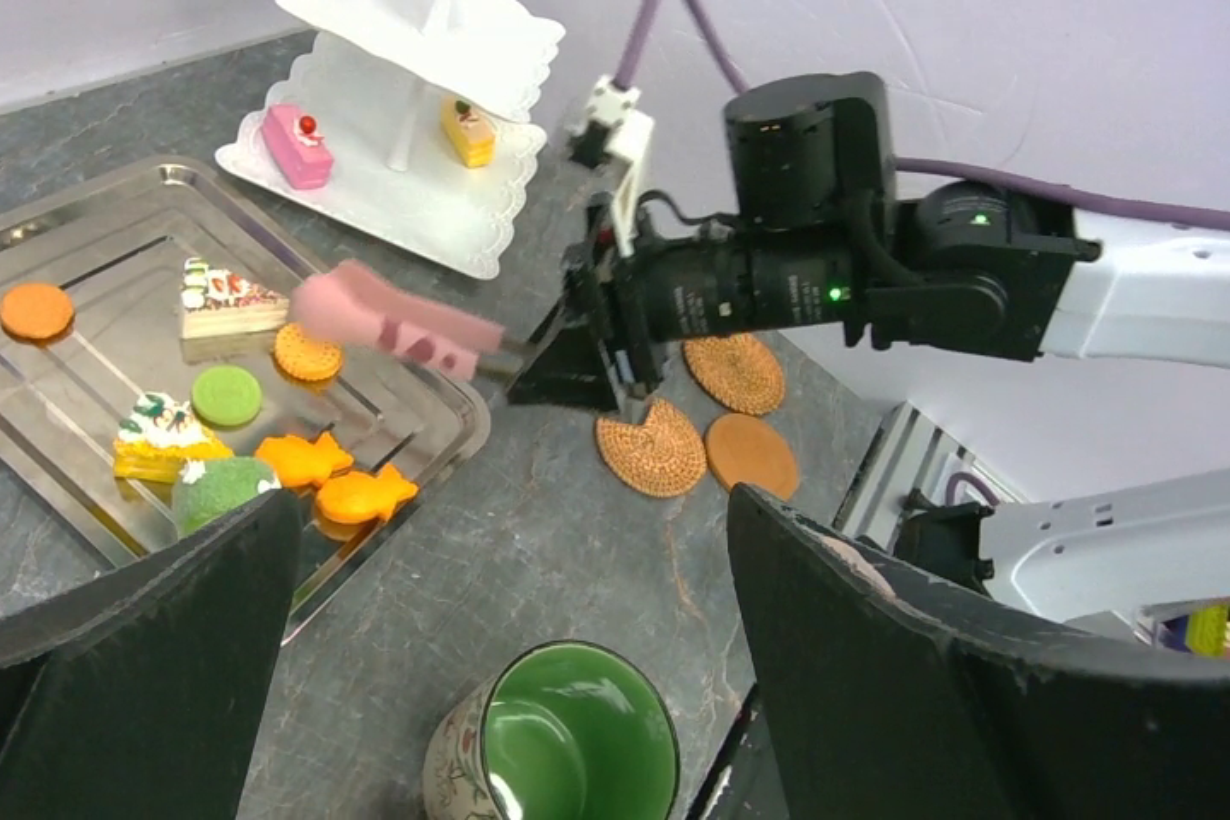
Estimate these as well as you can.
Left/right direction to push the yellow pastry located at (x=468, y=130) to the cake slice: left.
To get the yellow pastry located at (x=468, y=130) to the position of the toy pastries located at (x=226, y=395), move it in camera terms 0.146m to the left, 0.258m down and 0.217m back.
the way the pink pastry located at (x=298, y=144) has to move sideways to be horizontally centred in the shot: right.
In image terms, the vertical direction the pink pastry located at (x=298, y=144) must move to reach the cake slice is down.
